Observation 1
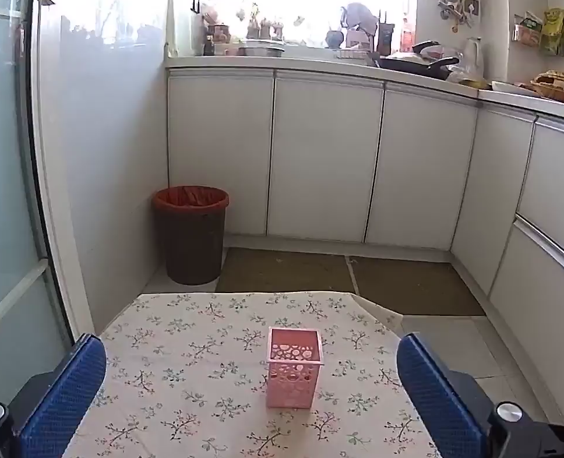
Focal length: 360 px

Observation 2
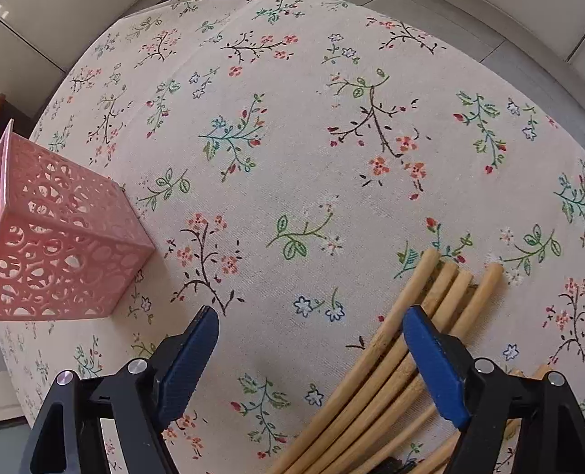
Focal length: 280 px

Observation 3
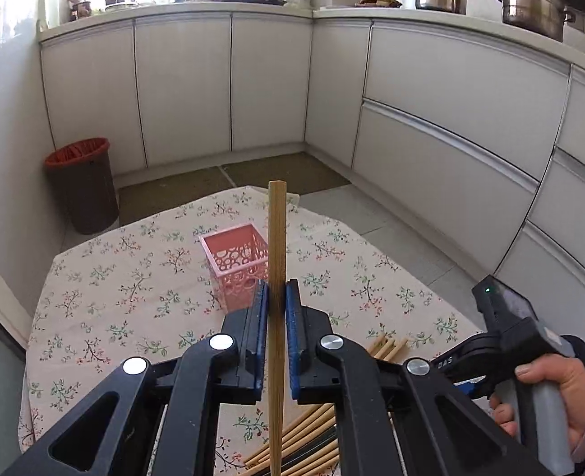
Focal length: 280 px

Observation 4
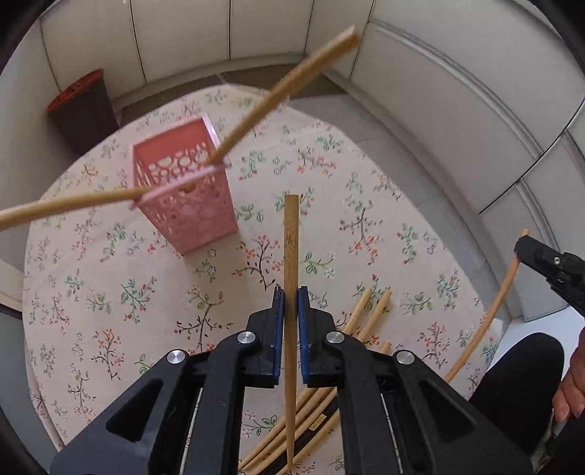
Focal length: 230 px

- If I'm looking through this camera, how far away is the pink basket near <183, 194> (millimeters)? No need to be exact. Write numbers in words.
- One hundred forty-two millimetres
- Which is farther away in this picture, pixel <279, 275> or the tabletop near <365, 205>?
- The tabletop near <365, 205>
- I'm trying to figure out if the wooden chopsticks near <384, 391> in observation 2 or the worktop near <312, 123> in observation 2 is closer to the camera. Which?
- The wooden chopsticks
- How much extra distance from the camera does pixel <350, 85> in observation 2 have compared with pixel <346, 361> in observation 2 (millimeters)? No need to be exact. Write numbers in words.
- Twenty-three millimetres
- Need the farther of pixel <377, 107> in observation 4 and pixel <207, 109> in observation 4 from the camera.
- Pixel <377, 107> in observation 4
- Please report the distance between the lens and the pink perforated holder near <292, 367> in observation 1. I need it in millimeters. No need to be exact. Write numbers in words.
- Four hundred sixty-one millimetres
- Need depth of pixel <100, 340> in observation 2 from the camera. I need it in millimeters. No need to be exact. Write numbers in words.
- One hundred fifty-seven millimetres
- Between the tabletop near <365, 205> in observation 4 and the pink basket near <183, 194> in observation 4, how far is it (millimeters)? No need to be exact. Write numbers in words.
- Two hundred six millimetres
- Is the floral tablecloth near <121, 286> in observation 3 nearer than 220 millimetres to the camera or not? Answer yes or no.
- No
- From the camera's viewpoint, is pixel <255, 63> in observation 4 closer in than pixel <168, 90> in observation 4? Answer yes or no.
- No
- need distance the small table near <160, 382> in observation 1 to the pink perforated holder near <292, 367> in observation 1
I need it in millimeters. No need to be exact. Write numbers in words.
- Two hundred twenty-two millimetres
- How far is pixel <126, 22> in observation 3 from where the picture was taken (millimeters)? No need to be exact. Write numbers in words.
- Six hundred fifty-two millimetres
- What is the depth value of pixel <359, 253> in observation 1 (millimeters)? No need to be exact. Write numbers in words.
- One thousand five hundred three millimetres
